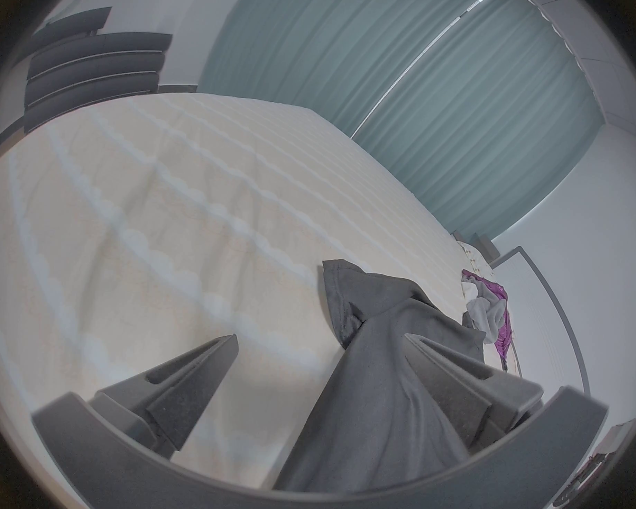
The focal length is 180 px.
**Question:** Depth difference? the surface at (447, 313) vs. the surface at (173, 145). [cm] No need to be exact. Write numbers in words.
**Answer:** Seventeen centimetres.

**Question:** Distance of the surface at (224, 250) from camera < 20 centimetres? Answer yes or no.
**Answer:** Yes.

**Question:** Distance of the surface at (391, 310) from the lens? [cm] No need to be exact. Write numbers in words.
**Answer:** Twenty-three centimetres.

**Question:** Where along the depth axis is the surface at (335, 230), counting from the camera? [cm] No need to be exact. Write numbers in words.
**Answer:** Twenty-seven centimetres.

